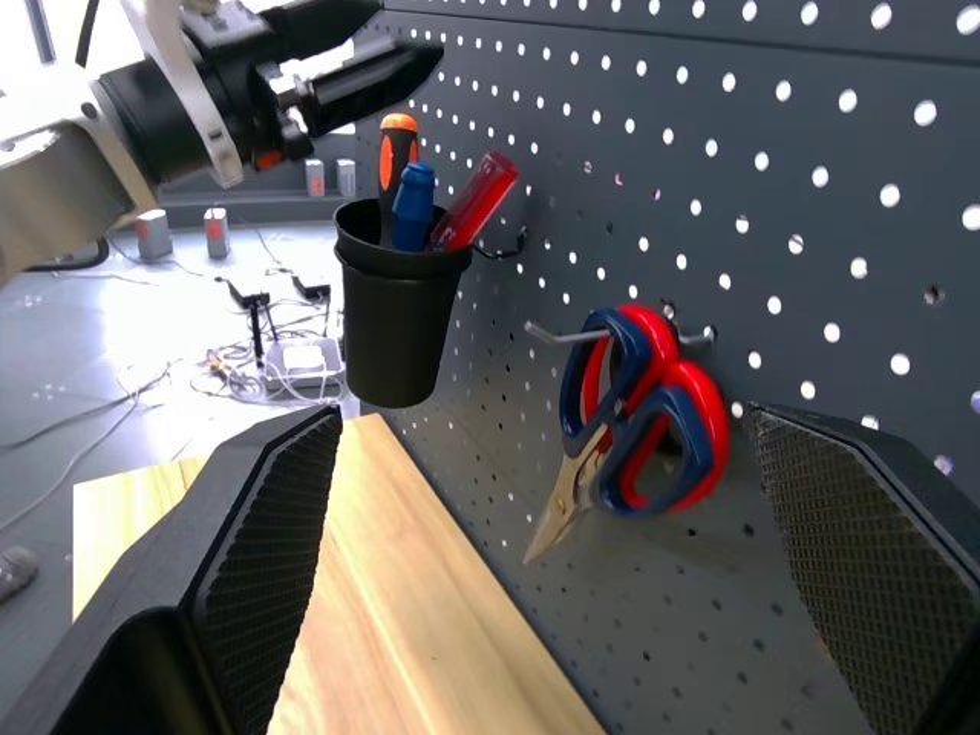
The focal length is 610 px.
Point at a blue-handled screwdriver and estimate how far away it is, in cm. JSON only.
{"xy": [411, 201], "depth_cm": 33.4}
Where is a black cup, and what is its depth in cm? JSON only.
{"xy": [391, 314], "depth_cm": 34.7}
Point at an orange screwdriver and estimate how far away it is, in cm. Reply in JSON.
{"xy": [395, 146], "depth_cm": 34.7}
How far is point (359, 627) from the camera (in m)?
0.435
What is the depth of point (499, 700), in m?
0.393
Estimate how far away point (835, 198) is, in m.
0.190
